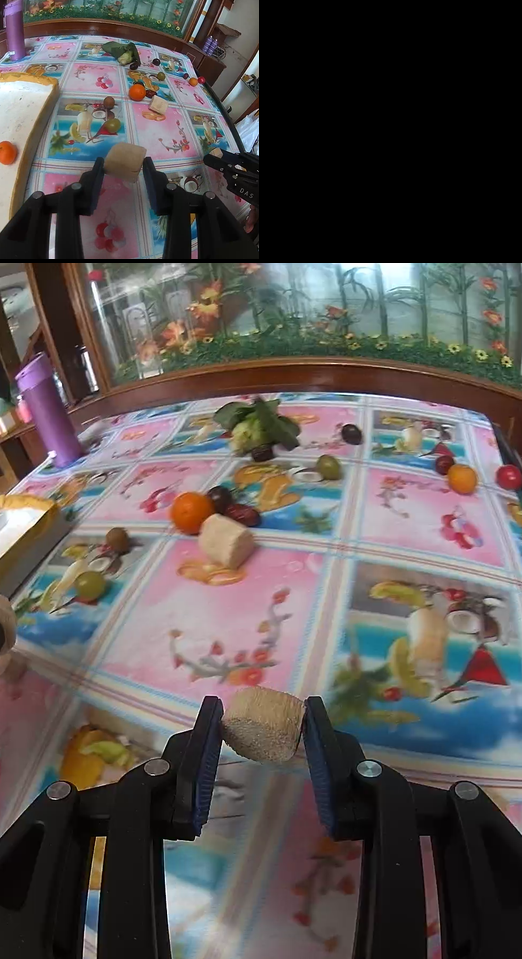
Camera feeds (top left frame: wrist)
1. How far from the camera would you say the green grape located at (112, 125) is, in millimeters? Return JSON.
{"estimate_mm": 208}
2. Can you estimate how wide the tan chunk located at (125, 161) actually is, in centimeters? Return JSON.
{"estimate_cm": 3.1}
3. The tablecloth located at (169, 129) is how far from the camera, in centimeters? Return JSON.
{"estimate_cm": 25.8}
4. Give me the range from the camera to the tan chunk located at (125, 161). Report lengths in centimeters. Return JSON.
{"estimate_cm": 10.7}
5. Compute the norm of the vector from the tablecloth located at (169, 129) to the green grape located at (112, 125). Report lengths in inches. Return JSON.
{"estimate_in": 4.7}
